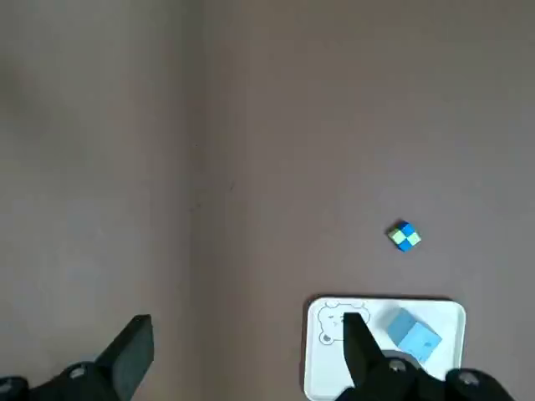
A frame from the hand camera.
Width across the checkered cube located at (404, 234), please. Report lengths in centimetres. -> About 4.3 centimetres.
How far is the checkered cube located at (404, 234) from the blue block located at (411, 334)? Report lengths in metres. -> ~0.180 metres
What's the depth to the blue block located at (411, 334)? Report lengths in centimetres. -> Its depth is about 57.9 centimetres.
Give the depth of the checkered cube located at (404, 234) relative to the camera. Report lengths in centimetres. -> Roughly 59.7 centimetres from the viewpoint.
